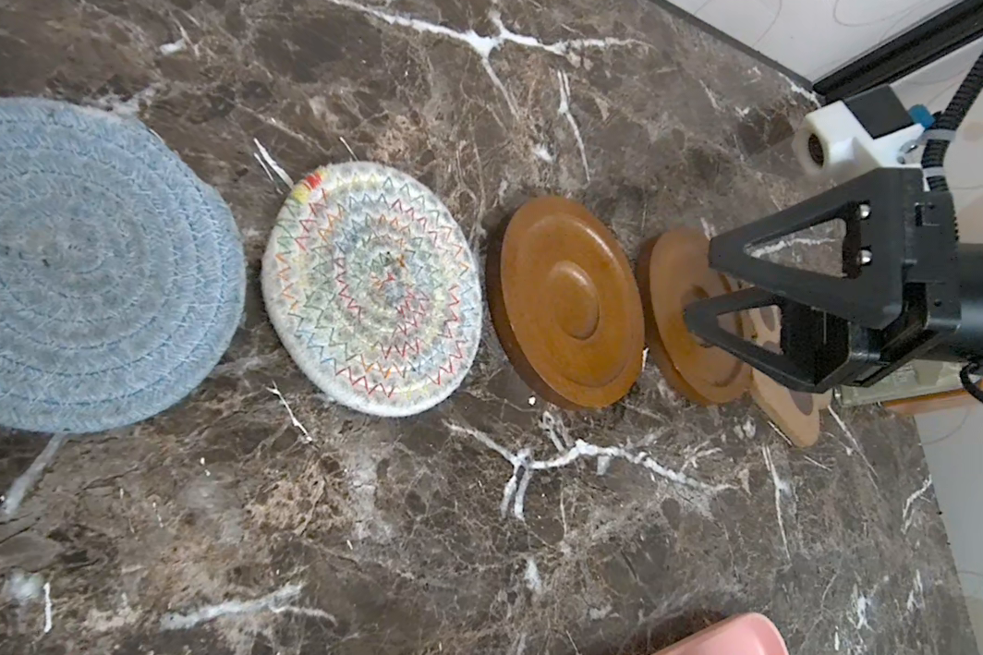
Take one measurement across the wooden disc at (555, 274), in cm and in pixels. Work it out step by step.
Actual size ≈ 10.6 cm
Edge pixels: (533, 200), (596, 408)
Size in the image = √((596 − 533)² + (408 − 200)²) = 217 px
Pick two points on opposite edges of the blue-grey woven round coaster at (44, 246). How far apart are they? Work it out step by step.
Actual size ≈ 10.2 cm
Edge pixels: (25, 429), (71, 105)
Size in the image = √((71 − 25)² + (429 − 105)²) = 327 px
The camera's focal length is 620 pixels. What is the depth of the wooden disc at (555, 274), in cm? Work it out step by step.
Depth = focal length × actual size ÷ size in the image = 620 × 10.6 ÷ 217 = 30.3 cm
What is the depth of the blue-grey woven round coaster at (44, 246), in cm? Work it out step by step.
Depth = focal length × actual size ÷ size in the image = 620 × 10.2 ÷ 327 = 19.3 cm
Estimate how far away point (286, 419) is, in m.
0.234
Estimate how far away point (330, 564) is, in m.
0.230
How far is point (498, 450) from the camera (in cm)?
28.8
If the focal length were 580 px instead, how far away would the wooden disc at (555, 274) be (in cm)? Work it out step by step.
Depth = focal length × actual size ÷ size in the image = 580 × 10.6 ÷ 217 = 28.3 cm
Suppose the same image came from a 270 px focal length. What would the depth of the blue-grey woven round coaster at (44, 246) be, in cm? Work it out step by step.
Depth = focal length × actual size ÷ size in the image = 270 × 10.2 ÷ 327 = 8.4 cm
